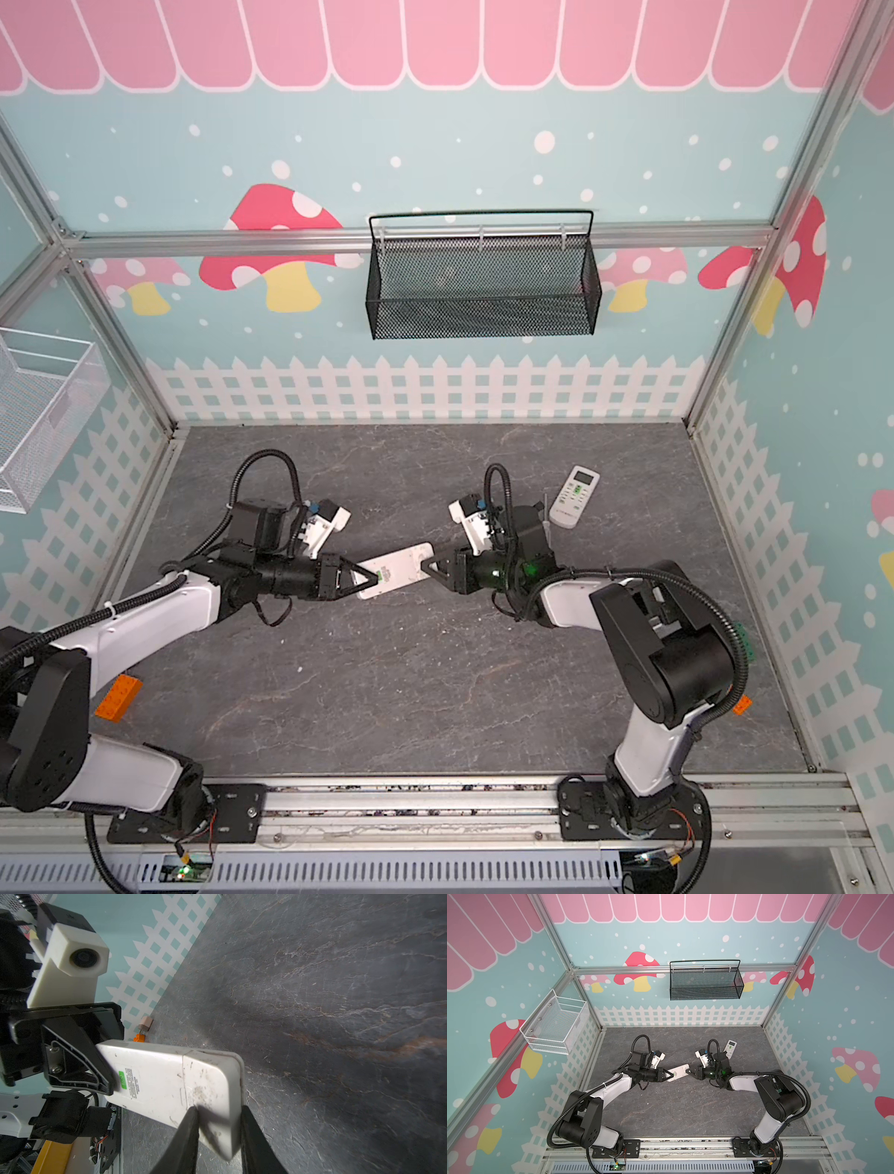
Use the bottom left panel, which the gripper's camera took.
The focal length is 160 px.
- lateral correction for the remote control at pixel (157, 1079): Left
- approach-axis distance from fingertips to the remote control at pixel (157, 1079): 0.022 m
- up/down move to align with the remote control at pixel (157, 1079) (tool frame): Up 0.008 m
